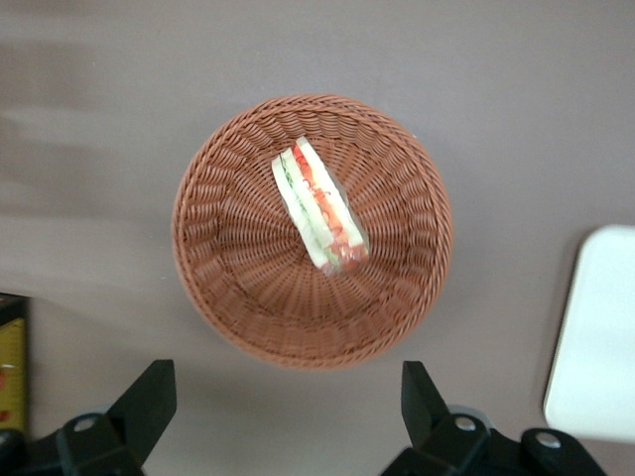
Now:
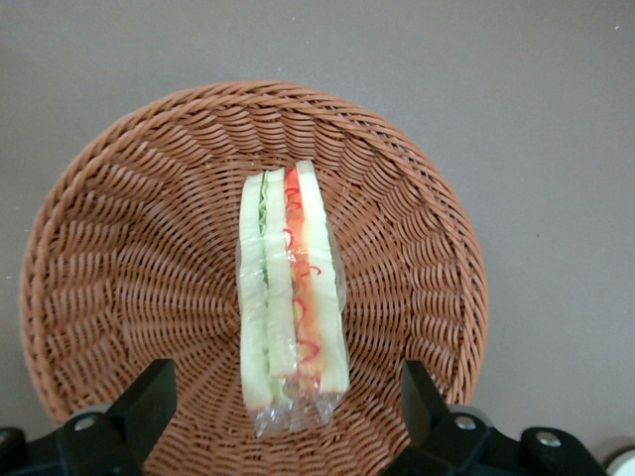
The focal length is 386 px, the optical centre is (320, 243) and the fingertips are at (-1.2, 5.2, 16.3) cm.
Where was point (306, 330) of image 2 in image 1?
[332, 222]
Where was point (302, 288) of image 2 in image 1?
[323, 204]
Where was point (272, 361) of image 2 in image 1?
[321, 241]
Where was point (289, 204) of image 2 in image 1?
[301, 166]
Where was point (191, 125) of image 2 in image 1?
[229, 145]
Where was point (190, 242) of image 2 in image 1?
[255, 213]
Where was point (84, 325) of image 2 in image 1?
[217, 284]
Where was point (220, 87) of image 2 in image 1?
[237, 118]
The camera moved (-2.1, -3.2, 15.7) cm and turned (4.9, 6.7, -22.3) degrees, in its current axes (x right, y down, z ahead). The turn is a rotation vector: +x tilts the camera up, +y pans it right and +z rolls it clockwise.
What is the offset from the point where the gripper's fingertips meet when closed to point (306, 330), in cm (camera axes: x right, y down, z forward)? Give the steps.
Match in image 1: (332, 222)
Lens distortion: small
Without the rotation = (332, 222) rotated by (-4.9, -6.7, 22.3) degrees = (289, 252)
Parallax in y = 252 - 330 = -78 px
Pixels from centre = 252 - 243 = 9 px
Depth = (focal length * move down - pixels from centre * move ahead) / parallax = (386 * (-3.2) - 9 * 15.7) / (-78) = (-1235.2 - 141.3) / (-78) = -1376.5 / (-78) = 17.6 cm
Right of the camera = (x - centre x) * depth / focal length = (306 - 320) * 17.6 / 386 = -0.6 cm
Down from the camera = (y - centre y) * depth / focal length = (330 - 243) * 17.6 / 386 = 4.0 cm
From the fingertips = (right, down, depth) - fingertips = (-0.6, 4.0, 17.6) - (-1.2, 5.2, 16.3) = (0.6, -1.2, 1.3) cm
Is that point where the fingertips would close? no
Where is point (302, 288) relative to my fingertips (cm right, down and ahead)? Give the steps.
Match in image 1: (323, 204)
Lens distortion: small
Without the rotation = (323, 204) rotated by (-4.9, -6.7, 22.3) degrees = (287, 232)
Parallax in y = 232 - 288 = -56 px
Pixels from centre = 232 - 243 = -11 px
Depth = (focal length * move down - pixels from centre * move ahead) / parallax = (386 * (-3.2) - (-11) * 15.7) / (-56) = (-1235.2 - (-172.7)) / (-56) = -1062.5 / (-56) = 19.0 cm
Right of the camera = (x - centre x) * depth / focal length = (302 - 320) * 19.0 / 386 = -0.9 cm
Down from the camera = (y - centre y) * depth / focal length = (288 - 243) * 19.0 / 386 = 2.2 cm
From the fingertips = (right, down, depth) - fingertips = (-0.9, 2.2, 19.0) - (-1.2, 5.2, 16.3) = (0.3, -3.0, 2.7) cm
Is that point where the fingertips would close? no
